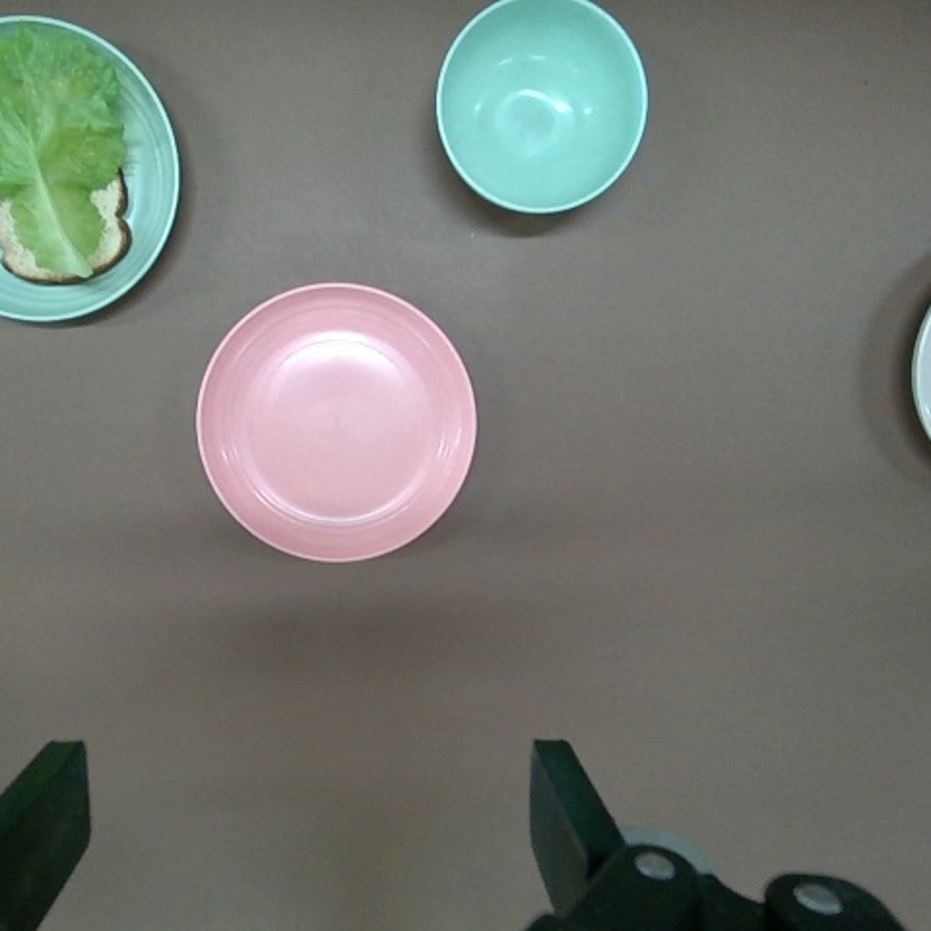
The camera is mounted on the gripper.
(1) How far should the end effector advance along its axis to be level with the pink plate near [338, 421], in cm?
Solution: 39.8
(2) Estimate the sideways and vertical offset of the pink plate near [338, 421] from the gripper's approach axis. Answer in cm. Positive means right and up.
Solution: -0.6, 6.6
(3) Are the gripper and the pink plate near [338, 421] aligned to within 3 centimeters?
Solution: no
